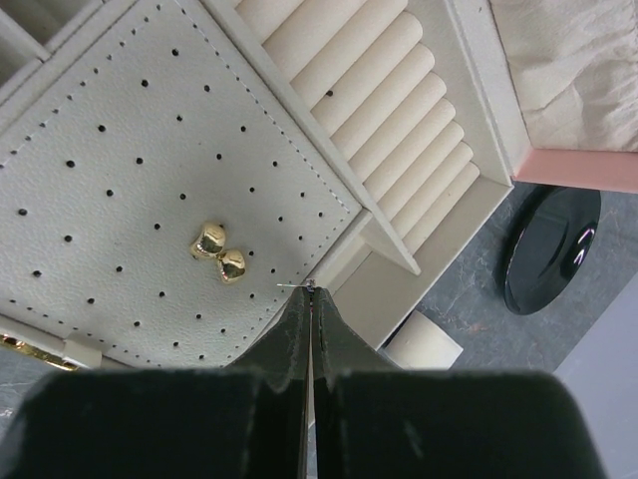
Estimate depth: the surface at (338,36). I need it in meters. Its depth is about 0.130 meters.
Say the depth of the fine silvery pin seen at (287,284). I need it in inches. It's roughly 5.9 inches from the lens.
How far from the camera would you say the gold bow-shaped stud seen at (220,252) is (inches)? About 5.1 inches.
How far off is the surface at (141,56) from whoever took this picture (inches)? That's 3.9 inches.
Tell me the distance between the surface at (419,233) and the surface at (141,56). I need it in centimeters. My estimate is 14.2 centimeters.
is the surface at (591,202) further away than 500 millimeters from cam No.
